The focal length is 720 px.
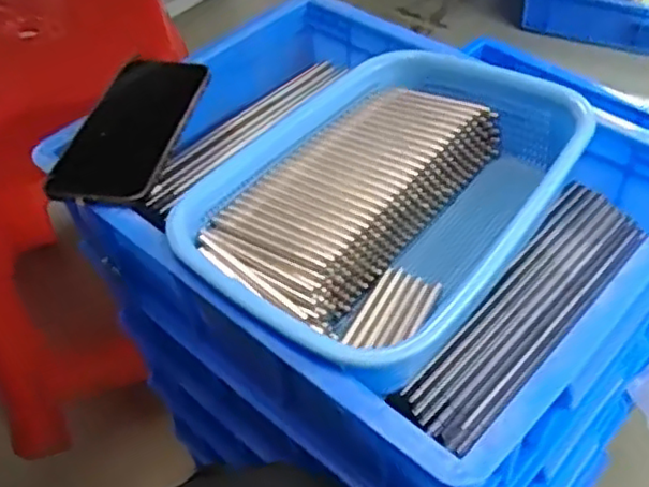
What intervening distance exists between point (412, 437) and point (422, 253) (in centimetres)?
19.9

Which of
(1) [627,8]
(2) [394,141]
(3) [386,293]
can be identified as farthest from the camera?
(1) [627,8]

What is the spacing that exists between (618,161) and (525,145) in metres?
0.078

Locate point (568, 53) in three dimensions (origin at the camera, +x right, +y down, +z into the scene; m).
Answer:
(0.529, -0.414, 1.534)

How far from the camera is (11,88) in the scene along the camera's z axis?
0.680 m

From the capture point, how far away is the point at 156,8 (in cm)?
85.0

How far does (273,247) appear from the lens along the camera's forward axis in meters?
0.481

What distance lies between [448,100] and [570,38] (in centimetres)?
109.2

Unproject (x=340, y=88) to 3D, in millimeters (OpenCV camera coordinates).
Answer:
(13, -124, 573)

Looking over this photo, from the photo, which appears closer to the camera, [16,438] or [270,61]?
[270,61]

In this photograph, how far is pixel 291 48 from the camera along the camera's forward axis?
680mm

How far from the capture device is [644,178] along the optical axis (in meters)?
0.524

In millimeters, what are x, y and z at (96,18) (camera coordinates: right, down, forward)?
(-253, -249, 805)

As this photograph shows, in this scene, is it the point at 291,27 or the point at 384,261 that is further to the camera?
the point at 291,27

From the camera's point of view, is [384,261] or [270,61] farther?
[270,61]

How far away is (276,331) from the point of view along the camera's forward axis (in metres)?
0.405

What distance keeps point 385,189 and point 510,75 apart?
14.1 cm

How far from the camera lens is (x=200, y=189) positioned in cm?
48.5

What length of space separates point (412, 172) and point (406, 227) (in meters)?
0.042

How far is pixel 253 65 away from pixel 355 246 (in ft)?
0.870

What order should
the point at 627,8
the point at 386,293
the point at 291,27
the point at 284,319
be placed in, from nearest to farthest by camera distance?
the point at 284,319 < the point at 386,293 < the point at 291,27 < the point at 627,8

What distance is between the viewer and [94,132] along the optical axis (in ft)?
1.756

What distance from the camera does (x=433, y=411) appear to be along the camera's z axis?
0.438m
